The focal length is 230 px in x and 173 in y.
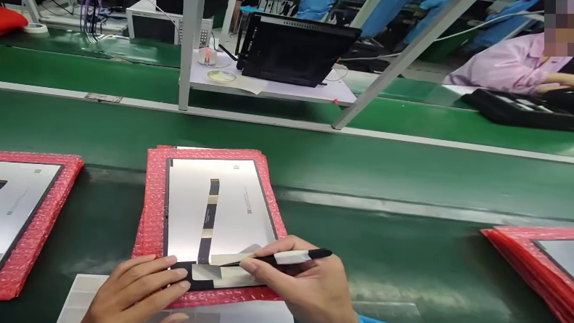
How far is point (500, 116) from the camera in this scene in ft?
4.327

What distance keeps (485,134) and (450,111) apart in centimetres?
19.0

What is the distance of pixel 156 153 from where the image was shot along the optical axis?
13.12 inches

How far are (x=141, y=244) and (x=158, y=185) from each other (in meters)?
0.107

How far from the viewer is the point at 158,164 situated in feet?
1.050

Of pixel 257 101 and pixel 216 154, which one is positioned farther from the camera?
pixel 257 101

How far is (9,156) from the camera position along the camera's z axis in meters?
0.272

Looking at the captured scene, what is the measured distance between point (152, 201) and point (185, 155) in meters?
0.118

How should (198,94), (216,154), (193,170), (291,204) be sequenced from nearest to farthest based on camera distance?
(193,170) → (216,154) → (291,204) → (198,94)

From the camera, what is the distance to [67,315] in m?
0.213

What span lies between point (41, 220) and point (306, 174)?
0.603 m

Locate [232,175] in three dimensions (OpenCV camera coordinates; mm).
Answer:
(-84, 29, 360)

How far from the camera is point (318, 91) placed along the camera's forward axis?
74.1 cm

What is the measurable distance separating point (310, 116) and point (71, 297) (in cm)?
90.7

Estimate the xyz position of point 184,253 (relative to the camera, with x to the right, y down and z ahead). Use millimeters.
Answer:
(-118, 148, 250)

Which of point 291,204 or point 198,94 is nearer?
point 291,204

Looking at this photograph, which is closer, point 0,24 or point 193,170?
point 193,170

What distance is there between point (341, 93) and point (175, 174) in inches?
24.46

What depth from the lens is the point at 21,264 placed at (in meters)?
0.191

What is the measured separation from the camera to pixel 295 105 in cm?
89.4

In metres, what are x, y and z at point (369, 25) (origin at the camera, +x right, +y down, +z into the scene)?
(0.970, -2.341, 3.670)

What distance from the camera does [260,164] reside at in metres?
0.402

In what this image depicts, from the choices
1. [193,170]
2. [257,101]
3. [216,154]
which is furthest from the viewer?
[257,101]
